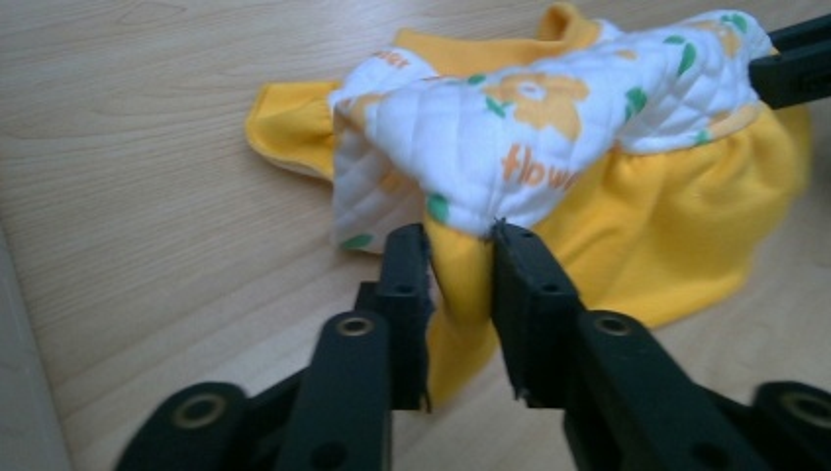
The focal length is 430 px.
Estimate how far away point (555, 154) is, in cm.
9.9
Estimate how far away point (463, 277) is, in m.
0.097
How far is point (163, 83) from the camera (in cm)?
19.1
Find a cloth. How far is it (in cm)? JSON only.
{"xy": [598, 134], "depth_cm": 10.5}
